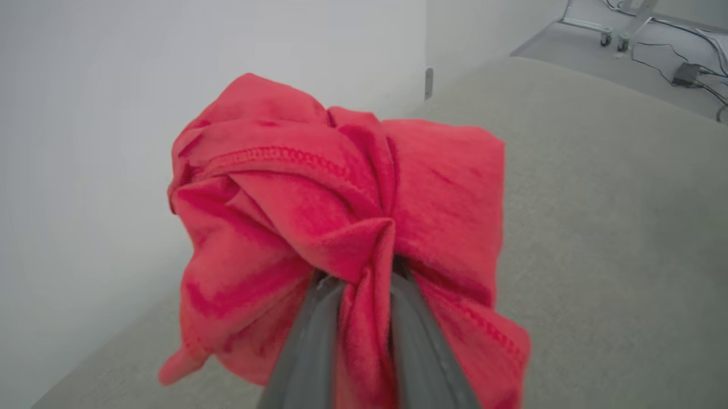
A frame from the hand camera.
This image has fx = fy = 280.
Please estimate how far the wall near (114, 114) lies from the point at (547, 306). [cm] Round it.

Between the wall near (114, 114) and the point at (547, 306), the distance is 52 centimetres.

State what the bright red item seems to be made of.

Soft fabric

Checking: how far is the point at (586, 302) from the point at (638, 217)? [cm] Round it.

The 3D distance between the point at (586, 302) and the point at (638, 217) comes to 14 centimetres.

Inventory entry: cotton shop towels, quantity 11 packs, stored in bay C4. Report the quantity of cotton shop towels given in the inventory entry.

The entry lists 11 packs of cotton shop towels.

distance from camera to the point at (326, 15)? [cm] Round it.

The point at (326, 15) is at a depth of 42 centimetres.

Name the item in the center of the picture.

A bunched-up red cloth

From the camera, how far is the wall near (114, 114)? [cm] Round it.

The distance between the lens and the wall near (114, 114) is 32 centimetres.

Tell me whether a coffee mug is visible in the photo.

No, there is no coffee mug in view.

